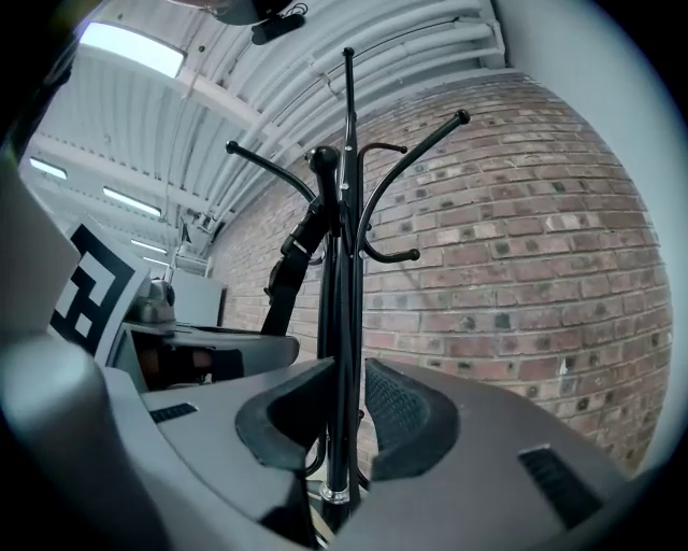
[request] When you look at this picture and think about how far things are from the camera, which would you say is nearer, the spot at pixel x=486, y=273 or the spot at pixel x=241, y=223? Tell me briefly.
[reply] The spot at pixel x=486, y=273, it seems.
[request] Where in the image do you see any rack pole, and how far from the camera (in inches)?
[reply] x=345, y=269, 7.2 inches
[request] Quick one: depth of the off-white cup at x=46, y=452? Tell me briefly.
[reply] I can't see the off-white cup here.
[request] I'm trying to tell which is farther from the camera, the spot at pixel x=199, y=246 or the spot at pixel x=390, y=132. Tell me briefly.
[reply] The spot at pixel x=199, y=246.
